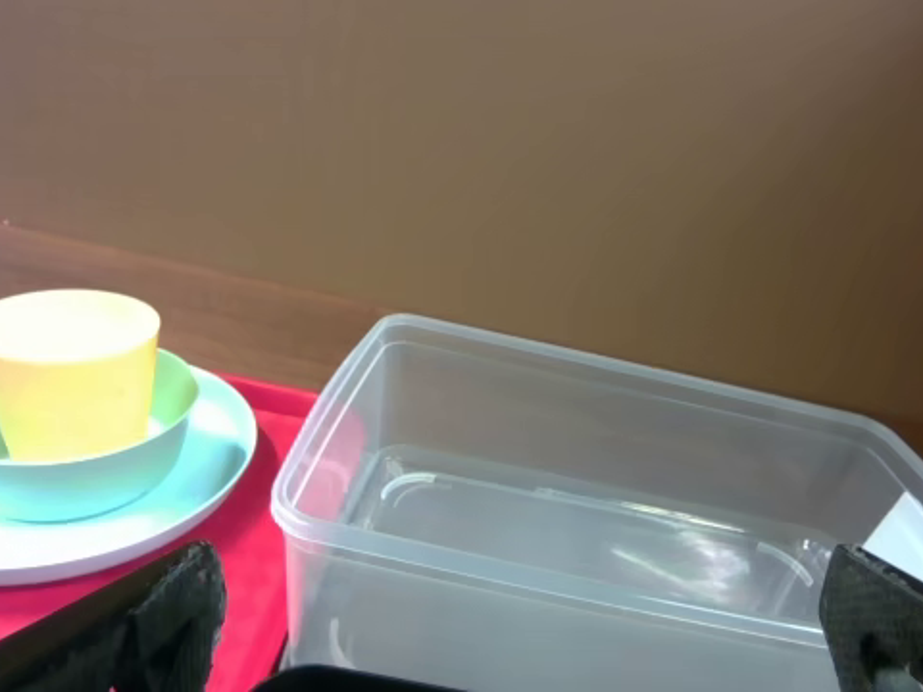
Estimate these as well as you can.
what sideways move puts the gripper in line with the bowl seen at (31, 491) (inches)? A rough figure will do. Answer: Left: 9 inches
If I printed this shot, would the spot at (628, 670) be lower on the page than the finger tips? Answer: Yes
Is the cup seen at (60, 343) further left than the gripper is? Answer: Yes
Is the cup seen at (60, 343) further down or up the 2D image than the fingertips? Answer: Up
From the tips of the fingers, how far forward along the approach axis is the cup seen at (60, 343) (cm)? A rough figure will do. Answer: 18 centimeters
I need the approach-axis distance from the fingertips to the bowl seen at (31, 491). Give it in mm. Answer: 149 millimeters
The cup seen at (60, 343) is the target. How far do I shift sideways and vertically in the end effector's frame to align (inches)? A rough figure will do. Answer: Left: 8 inches; down: 2 inches
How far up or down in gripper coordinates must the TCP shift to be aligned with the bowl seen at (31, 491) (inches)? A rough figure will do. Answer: Down: 4 inches
